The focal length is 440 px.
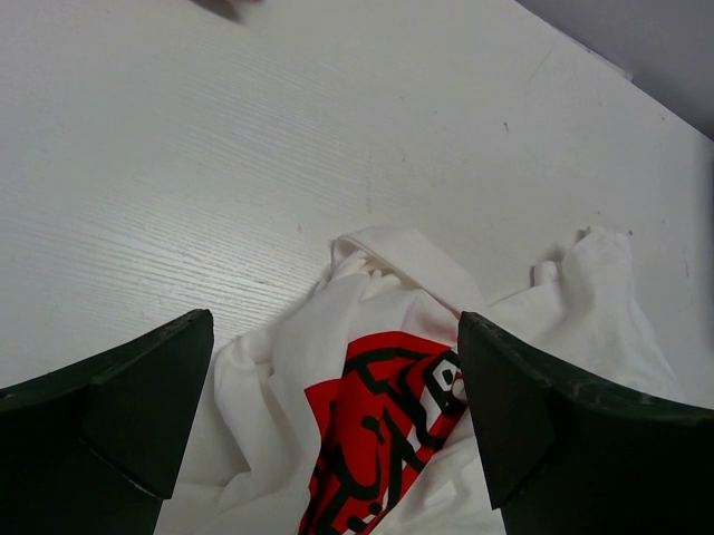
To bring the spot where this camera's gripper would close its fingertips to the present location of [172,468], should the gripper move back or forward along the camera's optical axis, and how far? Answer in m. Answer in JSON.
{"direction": "back", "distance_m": 0.031}

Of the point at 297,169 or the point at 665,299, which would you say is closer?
the point at 297,169

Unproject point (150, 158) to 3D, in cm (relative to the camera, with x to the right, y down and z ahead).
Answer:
(-13.4, -7.6, 29.4)

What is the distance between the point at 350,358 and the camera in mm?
254

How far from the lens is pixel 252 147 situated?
32.7cm

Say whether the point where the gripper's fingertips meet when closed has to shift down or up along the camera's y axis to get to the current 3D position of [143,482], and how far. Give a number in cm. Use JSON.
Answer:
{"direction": "down", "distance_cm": 3.3}

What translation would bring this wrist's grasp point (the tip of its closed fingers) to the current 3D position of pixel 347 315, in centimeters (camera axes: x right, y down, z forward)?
(0.5, 1.0, 11.8)

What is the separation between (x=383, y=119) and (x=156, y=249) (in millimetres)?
219

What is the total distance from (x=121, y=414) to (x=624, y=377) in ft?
1.277

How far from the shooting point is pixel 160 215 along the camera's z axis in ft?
0.951

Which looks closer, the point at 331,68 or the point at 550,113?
the point at 331,68

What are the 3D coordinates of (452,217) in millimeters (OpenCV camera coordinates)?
(94, -49, 395)

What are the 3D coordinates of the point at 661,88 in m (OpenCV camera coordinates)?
(0.435, -0.255, 0.603)

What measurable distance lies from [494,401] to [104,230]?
25.8cm

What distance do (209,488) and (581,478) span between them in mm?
258

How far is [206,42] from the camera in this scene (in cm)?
32.7

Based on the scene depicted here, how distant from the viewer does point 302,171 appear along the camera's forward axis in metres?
0.341

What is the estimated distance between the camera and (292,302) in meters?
0.317

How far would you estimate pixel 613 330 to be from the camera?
37.0 cm

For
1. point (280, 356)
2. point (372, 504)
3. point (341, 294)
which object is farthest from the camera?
point (341, 294)

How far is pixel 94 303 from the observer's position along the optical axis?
26.4 cm

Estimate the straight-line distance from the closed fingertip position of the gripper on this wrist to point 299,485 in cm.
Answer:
10.8

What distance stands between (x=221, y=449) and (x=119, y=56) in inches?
10.77

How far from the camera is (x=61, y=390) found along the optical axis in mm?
79

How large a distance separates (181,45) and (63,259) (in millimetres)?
176

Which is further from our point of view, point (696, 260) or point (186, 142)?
point (696, 260)

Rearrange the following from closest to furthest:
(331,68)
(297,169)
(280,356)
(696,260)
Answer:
(280,356) → (297,169) → (331,68) → (696,260)
